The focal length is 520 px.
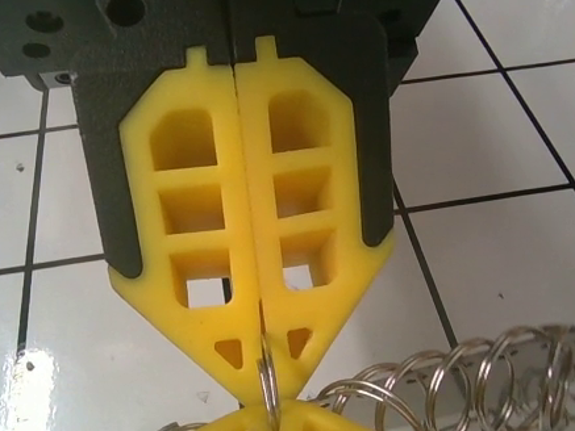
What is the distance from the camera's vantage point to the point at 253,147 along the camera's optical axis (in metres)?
0.091

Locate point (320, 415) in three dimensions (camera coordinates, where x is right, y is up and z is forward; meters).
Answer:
(0.005, -0.032, 0.082)

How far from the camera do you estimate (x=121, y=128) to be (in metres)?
0.088

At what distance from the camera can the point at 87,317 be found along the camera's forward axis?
247 millimetres

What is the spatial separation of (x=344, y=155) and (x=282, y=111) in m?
0.014

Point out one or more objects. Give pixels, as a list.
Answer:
- keyring [478, 381]

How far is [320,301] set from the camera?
0.313ft

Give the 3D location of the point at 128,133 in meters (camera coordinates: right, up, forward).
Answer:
(-0.027, 0.014, 0.088)

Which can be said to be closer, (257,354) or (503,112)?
(257,354)

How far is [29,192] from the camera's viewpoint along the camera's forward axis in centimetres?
29.1

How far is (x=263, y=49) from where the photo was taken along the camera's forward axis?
91 mm

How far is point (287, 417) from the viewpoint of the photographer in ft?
0.266

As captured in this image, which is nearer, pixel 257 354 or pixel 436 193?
pixel 257 354

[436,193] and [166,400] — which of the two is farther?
[436,193]

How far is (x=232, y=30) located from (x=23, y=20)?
42mm

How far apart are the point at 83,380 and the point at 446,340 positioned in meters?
0.168

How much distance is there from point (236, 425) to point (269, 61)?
61mm

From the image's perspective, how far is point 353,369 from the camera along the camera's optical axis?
23.4 cm
